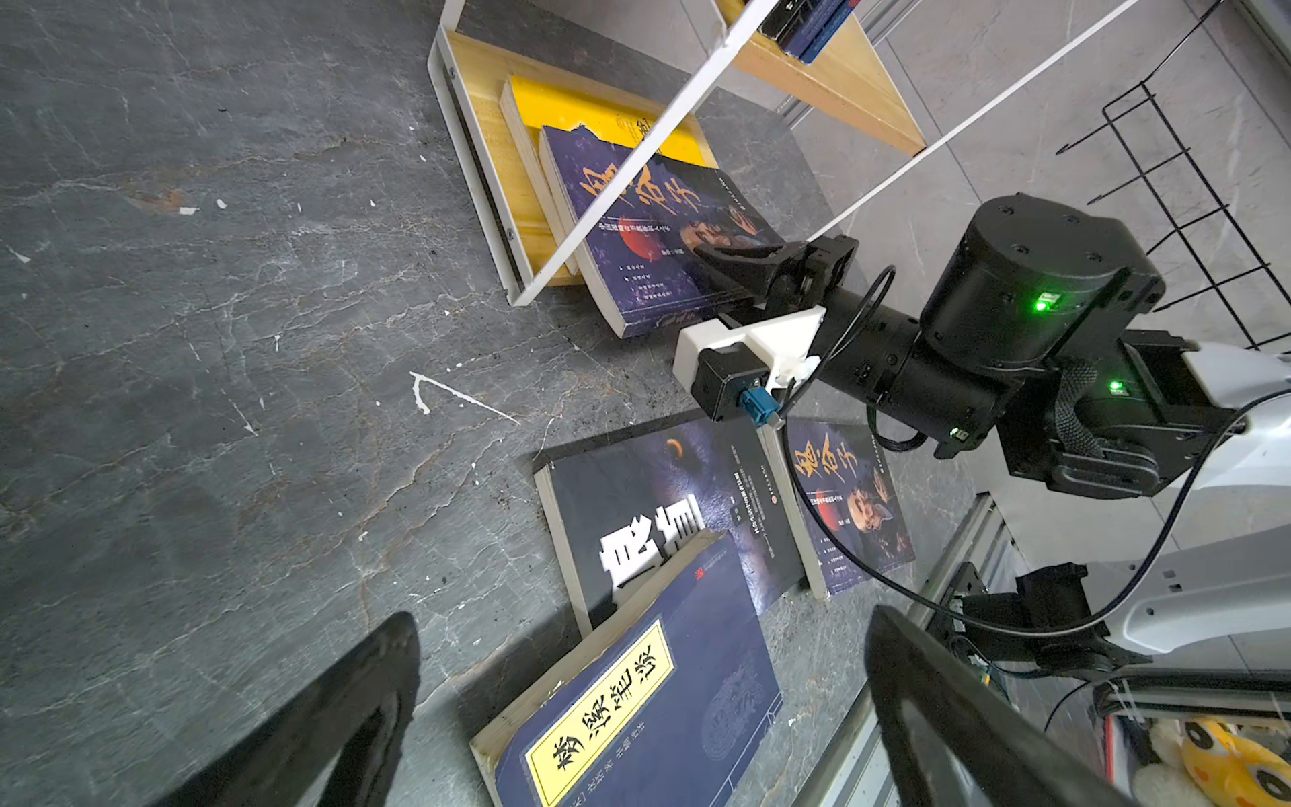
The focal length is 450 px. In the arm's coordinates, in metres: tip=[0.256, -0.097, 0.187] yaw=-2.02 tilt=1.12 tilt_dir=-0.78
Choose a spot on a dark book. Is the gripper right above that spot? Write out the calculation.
Dark book: at (634, 494)
Going straight down, the gripper lands at: (443, 665)
Offset right in the picture ≈ 0.097 m
Offset up in the picture ≈ 0.094 m
Picture right, in the arm's axes = (cos(yaw), sin(yaw)) = (cos(-2.02), sin(-2.02)) = (-0.434, -0.901)
Picture up, in the arm's axes = (-sin(yaw), cos(yaw)) = (0.901, -0.434)
Move = offset right · picture right + offset up · picture up = 0.097 · (-0.434, -0.901) + 0.094 · (0.901, -0.434) = (0.043, -0.128) m
Goal = tip + move = (0.256, -0.097) + (0.043, -0.128) = (0.299, -0.225) m
Length of the move = √(0.043² + (-0.128)²) = 0.135 m
Lined up (within 0.02 m)? 0.135 ≥ 0.02, so no
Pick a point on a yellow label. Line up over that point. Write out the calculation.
Yellow label: at (562, 754)
Going straight down, the gripper lands at: (443, 665)
Offset right in the picture ≈ 0.055 m
Offset up in the picture ≈ -0.033 m
Picture right, in the arm's axes = (cos(yaw), sin(yaw)) = (cos(-2.02), sin(-2.02)) = (-0.434, -0.901)
Picture up, in the arm's axes = (-sin(yaw), cos(yaw)) = (0.901, -0.434)
Move = offset right · picture right + offset up · picture up = 0.055 · (-0.434, -0.901) + (-0.033) · (0.901, -0.434) = (-0.054, -0.035) m
Goal = tip + move = (0.256, -0.097) + (-0.054, -0.035) = (0.202, -0.132) m
Length of the move = √((-0.054)² + (-0.035)²) = 0.064 m
Lined up already (within 0.02 m)? 0.064 ≥ 0.02, so no
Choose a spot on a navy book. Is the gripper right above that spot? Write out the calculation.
Navy book: at (683, 206)
Going straight down, the gripper lands at: (443, 665)
Offset right in the picture ≈ 0.095 m
Offset up in the picture ≈ 0.295 m
Picture right, in the arm's axes = (cos(yaw), sin(yaw)) = (cos(-2.02), sin(-2.02)) = (-0.434, -0.901)
Picture up, in the arm's axes = (-sin(yaw), cos(yaw)) = (0.901, -0.434)
Move = offset right · picture right + offset up · picture up = 0.095 · (-0.434, -0.901) + 0.295 · (0.901, -0.434) = (0.225, -0.214) m
Goal = tip + move = (0.256, -0.097) + (0.225, -0.214) = (0.481, -0.311) m
Length of the move = √(0.225² + (-0.214)²) = 0.311 m
Lined up (within 0.02 m)? 0.311 ≥ 0.02, so no
